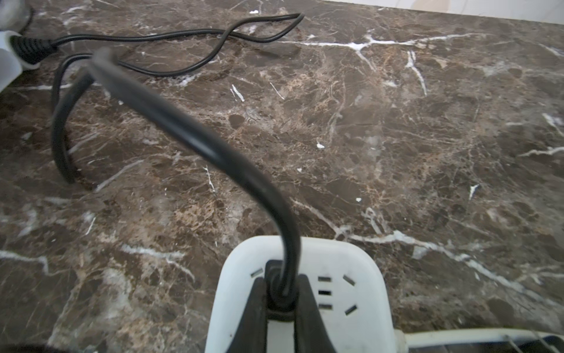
[INFO] point <172, 220> camera depth: 15.5 cm
[INFO] shallower of point <448, 90> and point <322, 149>: point <322, 149>
[INFO] point <373, 33> depth estimate: 26.0 cm
[INFO] real distance point <373, 33> to point <172, 220>: 31.1 cm
